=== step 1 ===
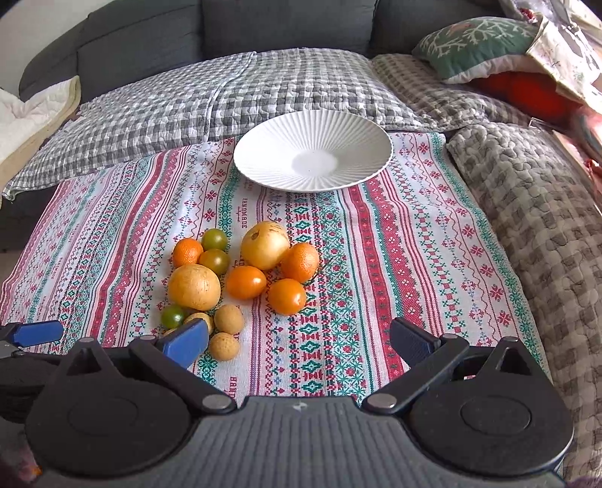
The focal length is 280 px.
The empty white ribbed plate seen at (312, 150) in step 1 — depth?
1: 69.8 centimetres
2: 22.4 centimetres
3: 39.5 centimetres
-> 3
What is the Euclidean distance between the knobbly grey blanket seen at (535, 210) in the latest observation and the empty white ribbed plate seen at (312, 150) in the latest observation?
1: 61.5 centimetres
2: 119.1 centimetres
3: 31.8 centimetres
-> 3
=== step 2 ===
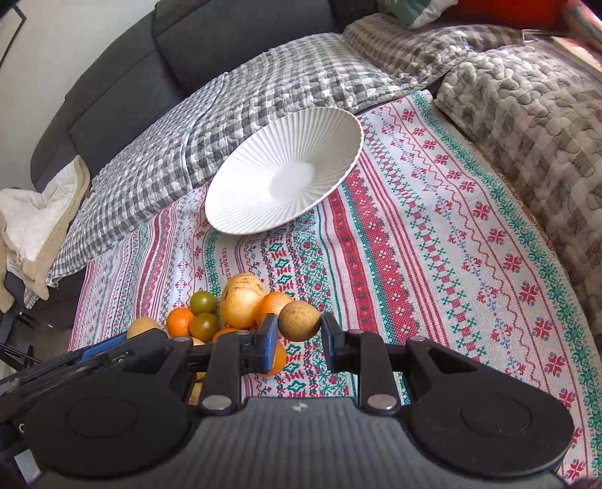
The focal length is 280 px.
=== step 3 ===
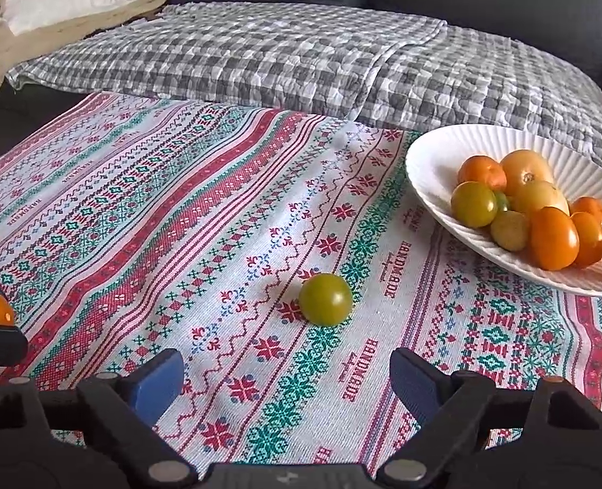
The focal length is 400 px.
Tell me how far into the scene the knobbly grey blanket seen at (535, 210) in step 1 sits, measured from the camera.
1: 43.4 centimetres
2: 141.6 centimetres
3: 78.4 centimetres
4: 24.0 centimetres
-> 4
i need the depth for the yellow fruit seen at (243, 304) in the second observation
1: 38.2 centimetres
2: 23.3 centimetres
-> 2
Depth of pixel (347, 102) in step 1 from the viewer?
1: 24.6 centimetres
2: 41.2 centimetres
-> 2
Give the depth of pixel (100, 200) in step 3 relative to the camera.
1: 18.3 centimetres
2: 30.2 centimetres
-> 2
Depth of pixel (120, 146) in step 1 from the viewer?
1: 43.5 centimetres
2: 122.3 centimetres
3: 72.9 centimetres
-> 1
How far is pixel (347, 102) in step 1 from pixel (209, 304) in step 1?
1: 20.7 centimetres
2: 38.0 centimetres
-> 2
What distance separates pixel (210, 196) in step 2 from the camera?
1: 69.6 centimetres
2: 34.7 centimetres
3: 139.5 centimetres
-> 2
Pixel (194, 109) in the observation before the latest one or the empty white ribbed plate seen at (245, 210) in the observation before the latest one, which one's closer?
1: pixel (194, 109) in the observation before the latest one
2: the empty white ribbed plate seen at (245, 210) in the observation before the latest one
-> 2
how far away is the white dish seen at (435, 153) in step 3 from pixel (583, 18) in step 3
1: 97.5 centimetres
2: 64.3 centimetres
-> 2
